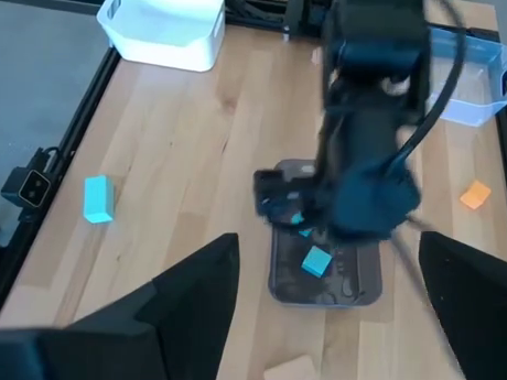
Which direction should a lid resting on the orange block at (473,197) be shifted in the image to cover the small teal block at (98,196) instead, left or right?
(A) right
(B) left
=> B
Is it wrong to say the orange block at (473,197) isn't to the left of the small teal block at (98,196)?
(A) no
(B) yes
=> A
